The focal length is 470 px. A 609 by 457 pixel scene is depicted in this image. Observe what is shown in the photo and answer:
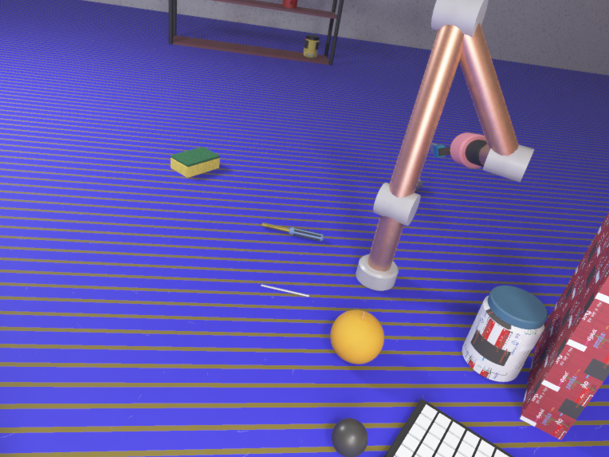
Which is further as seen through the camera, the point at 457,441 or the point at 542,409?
the point at 542,409

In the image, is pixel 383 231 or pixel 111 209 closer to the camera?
pixel 383 231

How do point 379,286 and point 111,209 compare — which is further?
point 111,209

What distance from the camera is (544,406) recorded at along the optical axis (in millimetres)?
609

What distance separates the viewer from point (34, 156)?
3.464ft

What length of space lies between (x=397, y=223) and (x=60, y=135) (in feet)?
2.918

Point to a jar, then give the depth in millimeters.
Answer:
(504, 332), 640 millimeters

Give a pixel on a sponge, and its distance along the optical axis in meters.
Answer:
(194,162), 1.078 meters

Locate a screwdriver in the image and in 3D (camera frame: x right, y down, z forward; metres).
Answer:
[297, 232], at (-0.013, 0.008, 0.930)

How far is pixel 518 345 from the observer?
2.108ft

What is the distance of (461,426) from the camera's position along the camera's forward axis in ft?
1.952

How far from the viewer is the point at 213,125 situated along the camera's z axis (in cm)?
138.5

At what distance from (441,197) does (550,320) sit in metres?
0.519

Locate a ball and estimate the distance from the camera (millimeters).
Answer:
(349,438), 529 millimeters

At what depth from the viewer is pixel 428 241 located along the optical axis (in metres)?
1.004

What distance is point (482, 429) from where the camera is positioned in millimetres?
613

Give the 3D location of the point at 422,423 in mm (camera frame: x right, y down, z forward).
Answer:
(148, 245, 585)

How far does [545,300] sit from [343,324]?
0.465 m

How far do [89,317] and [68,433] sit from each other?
0.617 ft

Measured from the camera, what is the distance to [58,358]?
606mm

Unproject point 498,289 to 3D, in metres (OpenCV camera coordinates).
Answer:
(0.283, 0.088, 0.679)
